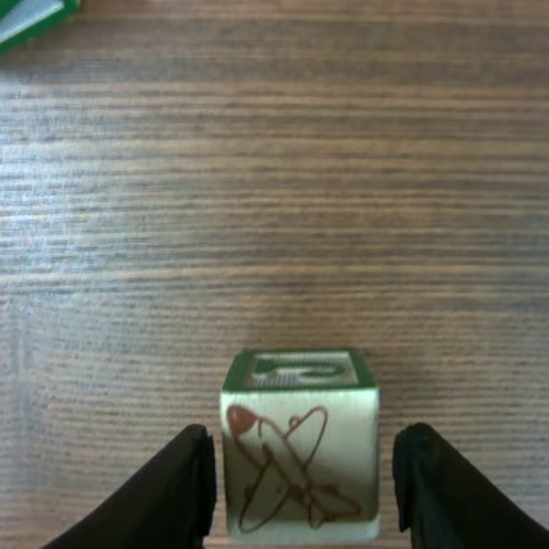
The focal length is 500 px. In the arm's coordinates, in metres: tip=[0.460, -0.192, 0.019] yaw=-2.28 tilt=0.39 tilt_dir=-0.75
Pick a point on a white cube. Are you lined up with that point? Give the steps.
White cube: pixel (299, 397)
Going straight down, the gripper lands at: (307, 451)
Error right in the picture: about -0.002 m
Error up in the picture: about 0.013 m
Picture right, in the arm's axes = (cos(yaw), sin(yaw)) = (cos(-2.28), sin(-2.28)) = (-0.651, -0.759)
Picture up, in the arm's axes = (-sin(yaw), cos(yaw)) = (0.759, -0.651)
Move = error right * picture right + error up * picture up = -0.002 * (-0.651, -0.759) + 0.013 * (0.759, -0.651) = (0.011, -0.007) m
New position = tip + move = (0.460, -0.192) + (0.011, -0.007) = (0.471, -0.199) m
Length of the move = sqrt(0.011^2 + (-0.007)^2) = 0.013 m
Lined up (within 0.02 m)? 0.013 < 0.02, so yes
